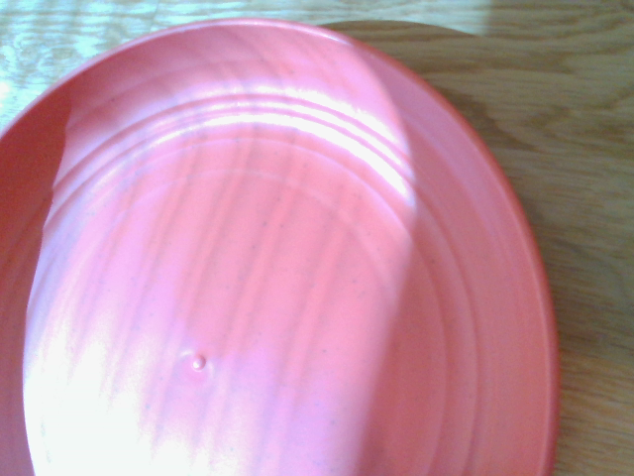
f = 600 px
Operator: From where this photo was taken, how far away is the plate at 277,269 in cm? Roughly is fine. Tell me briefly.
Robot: Its depth is about 18 centimetres.
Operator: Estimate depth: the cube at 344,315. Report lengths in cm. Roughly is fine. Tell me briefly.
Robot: No cube in view, so I can't say.
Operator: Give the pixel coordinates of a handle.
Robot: I can't answer that: there isn't a handle in the photo.
